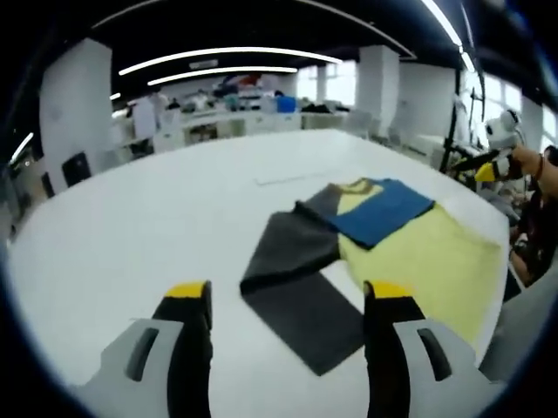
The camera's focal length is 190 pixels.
1. At what distance from the camera does the white table seen at [157, 218] appear? Roughly is fine.
approx. 34 cm
2. Camera-to-point [389, 298] range? Roughly is fine.
approx. 8 cm
3. What is the direct line distance between the white table seen at [157, 218] and point [389, 298]? Roughly is fine.
approx. 43 cm
4. What depth does the camera see point [414, 139] at? Roughly is fine.
approx. 359 cm
5. Estimate how far from the lens point [350, 259] is. Roughly is fine.
approx. 25 cm
6. What's the range from the camera to point [416, 185]? Roughly is fine.
approx. 47 cm
7. So how far away from us is point [162, 191] in this picture? Roughly is fine.
approx. 45 cm
